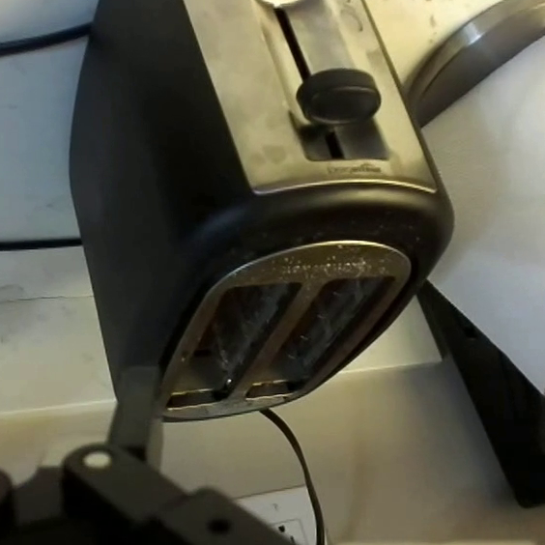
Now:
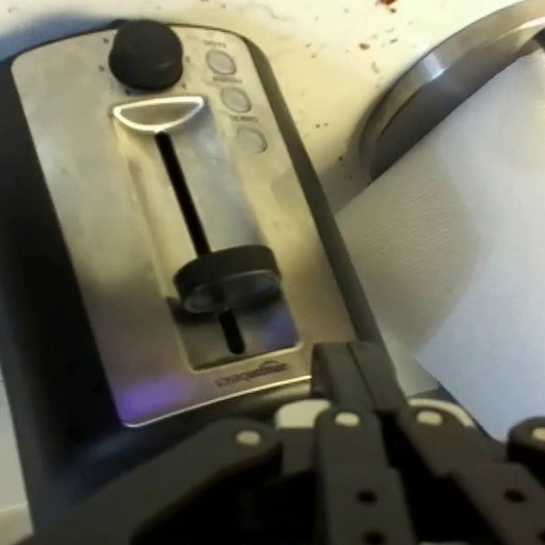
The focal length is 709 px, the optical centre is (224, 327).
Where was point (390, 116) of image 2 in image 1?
[437, 71]
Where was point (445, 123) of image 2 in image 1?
[482, 84]
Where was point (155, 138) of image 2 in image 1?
[274, 10]
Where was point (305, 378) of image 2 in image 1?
[392, 182]
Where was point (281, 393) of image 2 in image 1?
[377, 187]
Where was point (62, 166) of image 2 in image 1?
[205, 11]
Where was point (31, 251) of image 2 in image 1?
[172, 74]
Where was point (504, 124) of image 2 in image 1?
[536, 81]
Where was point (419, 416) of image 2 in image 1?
on the gripper
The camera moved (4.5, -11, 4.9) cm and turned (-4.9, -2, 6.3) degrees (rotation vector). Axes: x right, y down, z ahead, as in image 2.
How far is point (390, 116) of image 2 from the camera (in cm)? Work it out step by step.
Same point in image 1: (437, 71)
Lens distortion: small
Corrected for the turn = (437, 71) rotated by (4.9, 2, -6.3) degrees = (438, -28)
Disparity in y = -28 - 116 = -144 px
Pixels from centre = -28 - 327 = -355 px
Depth = (focal length × move down - pixels from centre × move ahead) / disparity = (709 × (-11) - (-355) × 4.9) / (-144) = (-7799 - (-1739.5)) / (-144) = -6059.5 / (-144) = 42.1 cm
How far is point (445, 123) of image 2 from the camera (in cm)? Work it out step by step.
Same point in image 1: (482, 84)
Lens distortion: small
Corrected for the turn = (482, 84) rotated by (4.9, 2, -6.3) degrees = (487, -20)
Disparity in y = -20 - 123 = -143 px
Pixels from centre = -20 - 327 = -347 px
Depth = (focal length × move down - pixels from centre × move ahead) / disparity = (709 × (-11) - (-347) × 4.9) / (-143) = (-7799 - (-1700.3)) / (-143) = -6098.7 / (-143) = 42.6 cm
